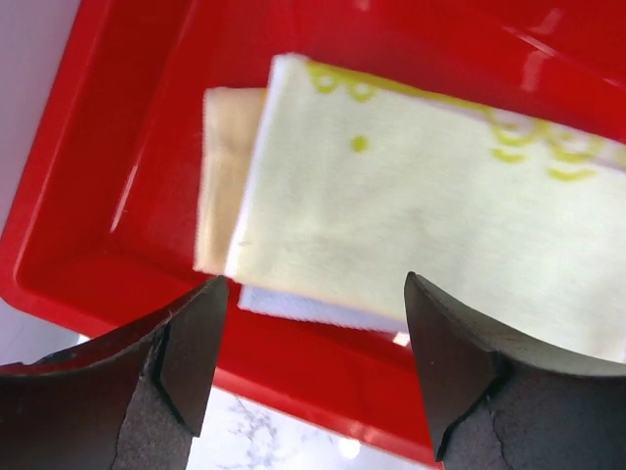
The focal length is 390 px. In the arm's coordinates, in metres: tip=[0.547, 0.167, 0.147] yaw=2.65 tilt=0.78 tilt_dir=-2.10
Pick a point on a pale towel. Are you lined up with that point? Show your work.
Pale towel: pixel (377, 185)
Where the gripper would land if lowered vertically: (311, 255)
Gap right in the picture ~ 0.038 m
Gap up in the picture ~ 0.041 m
Picture right, in the arm's axes = (cos(yaw), sin(yaw)) = (cos(2.65), sin(2.65)) = (-0.882, 0.472)
Picture up, in the arm's axes = (-sin(yaw), cos(yaw)) = (-0.472, -0.882)
Move = gap right * picture right + gap up * picture up = 0.038 * (-0.882, 0.472) + 0.041 * (-0.472, -0.882) = (-0.053, -0.018) m
Goal = tip + move = (0.547, 0.167) + (-0.053, -0.018) = (0.494, 0.149) m
Distance to move = sqrt((-0.053)**2 + (-0.018)**2) = 0.056 m
Lined up (within 0.02 m)? 0.056 >= 0.02, so no
